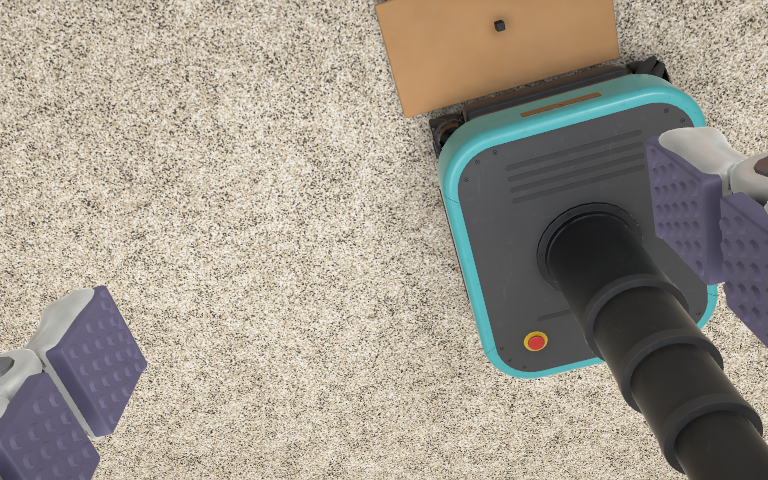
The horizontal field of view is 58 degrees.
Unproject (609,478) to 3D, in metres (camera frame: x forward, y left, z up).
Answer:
(1.905, -0.619, -0.655)

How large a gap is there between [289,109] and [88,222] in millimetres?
507

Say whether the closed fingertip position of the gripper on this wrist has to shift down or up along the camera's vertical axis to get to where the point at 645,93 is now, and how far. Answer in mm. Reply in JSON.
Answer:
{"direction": "up", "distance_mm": 251}

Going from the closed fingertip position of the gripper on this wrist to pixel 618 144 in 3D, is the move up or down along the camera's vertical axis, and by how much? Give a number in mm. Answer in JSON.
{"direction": "up", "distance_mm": 170}

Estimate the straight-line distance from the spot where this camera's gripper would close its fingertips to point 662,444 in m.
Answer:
0.824

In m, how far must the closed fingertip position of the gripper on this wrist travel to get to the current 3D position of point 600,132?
1.126

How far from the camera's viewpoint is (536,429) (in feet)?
5.946

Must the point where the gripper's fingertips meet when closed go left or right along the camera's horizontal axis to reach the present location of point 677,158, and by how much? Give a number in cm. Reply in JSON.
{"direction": "right", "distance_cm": 5.5}

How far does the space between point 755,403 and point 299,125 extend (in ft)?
4.501

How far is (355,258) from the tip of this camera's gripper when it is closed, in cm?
141.0

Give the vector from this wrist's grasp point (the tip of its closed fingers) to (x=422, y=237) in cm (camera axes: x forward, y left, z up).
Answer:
(139.1, -8.6, 0.9)

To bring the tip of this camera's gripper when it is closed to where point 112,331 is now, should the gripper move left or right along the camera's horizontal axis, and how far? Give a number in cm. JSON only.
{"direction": "left", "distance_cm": 5.7}

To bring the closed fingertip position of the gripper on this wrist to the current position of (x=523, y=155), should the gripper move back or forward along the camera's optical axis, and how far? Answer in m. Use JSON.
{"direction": "forward", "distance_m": 1.058}

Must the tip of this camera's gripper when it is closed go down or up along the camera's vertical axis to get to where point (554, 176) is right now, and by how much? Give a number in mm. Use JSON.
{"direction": "up", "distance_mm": 116}

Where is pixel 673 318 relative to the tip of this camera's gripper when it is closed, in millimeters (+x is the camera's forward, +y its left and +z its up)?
(819, -405, -106)

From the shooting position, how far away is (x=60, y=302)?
144 millimetres

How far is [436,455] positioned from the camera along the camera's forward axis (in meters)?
1.839

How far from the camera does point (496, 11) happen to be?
1.315 m

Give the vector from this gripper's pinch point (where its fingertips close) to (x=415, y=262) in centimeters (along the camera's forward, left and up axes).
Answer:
(142.0, -7.2, -4.7)

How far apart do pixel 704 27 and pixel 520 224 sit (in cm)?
54.8
